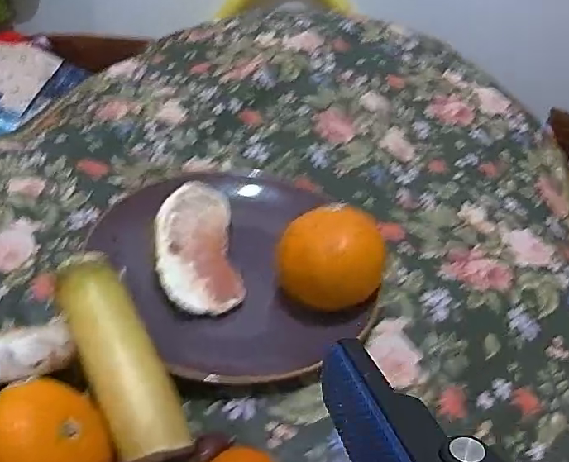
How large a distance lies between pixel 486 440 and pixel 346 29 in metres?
0.544

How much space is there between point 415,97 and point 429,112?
2.9 cm

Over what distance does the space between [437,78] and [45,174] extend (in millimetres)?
483

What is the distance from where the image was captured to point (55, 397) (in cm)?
19.3

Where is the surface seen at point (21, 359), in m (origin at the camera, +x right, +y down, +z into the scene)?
(-0.111, 0.058, 0.195)

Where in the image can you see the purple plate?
[255, 356]

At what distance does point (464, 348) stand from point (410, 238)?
0.365 feet

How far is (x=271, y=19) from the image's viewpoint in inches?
26.72

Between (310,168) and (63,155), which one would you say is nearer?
(63,155)

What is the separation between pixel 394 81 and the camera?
596 millimetres

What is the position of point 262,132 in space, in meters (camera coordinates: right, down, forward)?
(-0.020, -0.098, 0.507)

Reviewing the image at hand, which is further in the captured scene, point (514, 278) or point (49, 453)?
point (514, 278)

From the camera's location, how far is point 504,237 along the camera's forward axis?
16.52 inches

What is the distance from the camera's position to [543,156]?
22.07 inches

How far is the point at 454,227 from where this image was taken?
1.370 feet

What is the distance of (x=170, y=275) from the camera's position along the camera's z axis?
297 millimetres

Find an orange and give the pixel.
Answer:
(331, 257)

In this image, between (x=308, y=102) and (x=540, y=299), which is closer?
(x=540, y=299)

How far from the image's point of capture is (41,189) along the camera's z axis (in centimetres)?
35.6

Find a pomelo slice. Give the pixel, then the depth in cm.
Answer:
(201, 261), 31.3 cm
